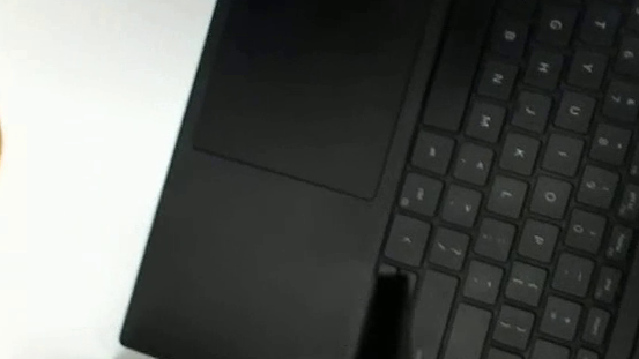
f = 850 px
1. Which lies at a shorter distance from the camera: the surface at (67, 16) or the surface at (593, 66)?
surface at (593, 66)
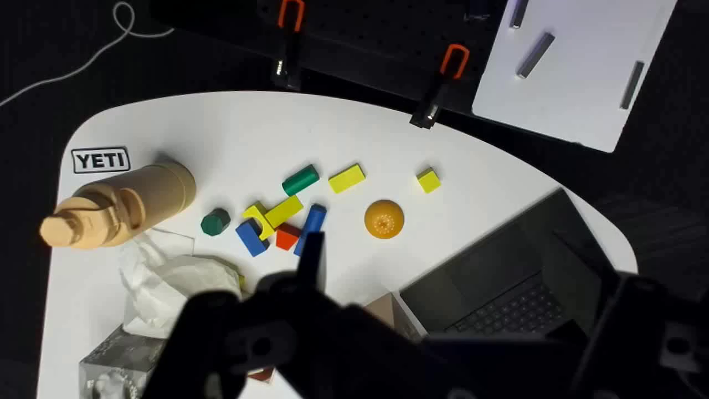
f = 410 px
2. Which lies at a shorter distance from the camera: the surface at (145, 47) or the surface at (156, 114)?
surface at (156, 114)
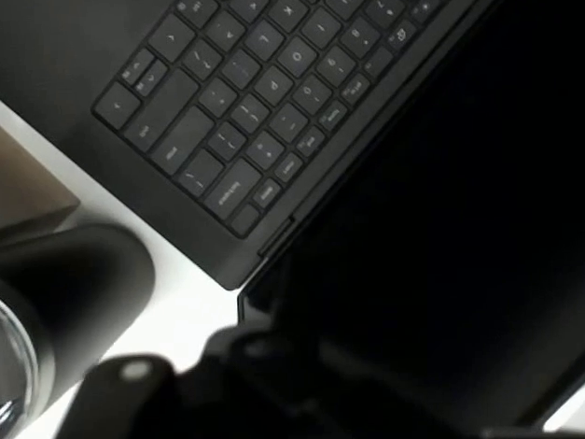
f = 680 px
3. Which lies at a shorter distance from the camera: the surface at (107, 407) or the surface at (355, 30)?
surface at (107, 407)
